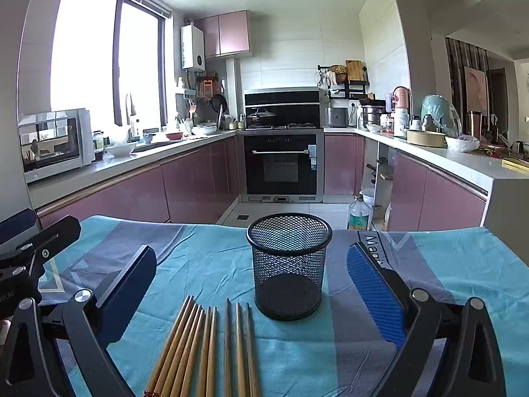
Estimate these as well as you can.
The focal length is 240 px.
width across the oven @ <282, 163> - 0.86 m
the microwave @ <56, 142> distance from viewpoint - 0.67 m
the oven @ <282, 163> depth - 2.38 m
